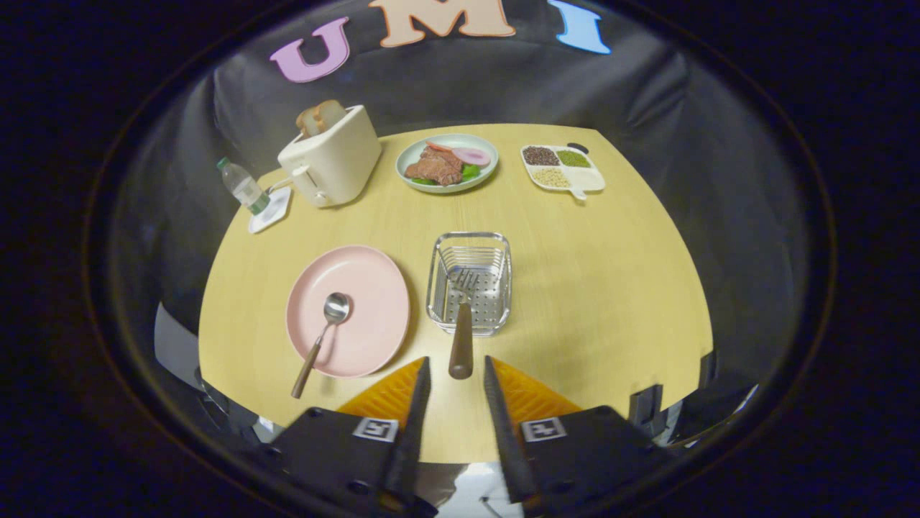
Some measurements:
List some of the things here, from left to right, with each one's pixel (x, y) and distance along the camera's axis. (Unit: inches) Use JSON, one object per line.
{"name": "white toaster", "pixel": [330, 167], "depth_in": 12.8}
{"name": "pink plate", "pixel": [375, 326], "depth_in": 11.7}
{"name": "round plate with meat", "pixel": [445, 163], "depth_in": 15.2}
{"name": "metal wire basket", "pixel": [476, 266], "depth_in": 12.3}
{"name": "white divided tray", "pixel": [581, 180], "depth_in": 15.2}

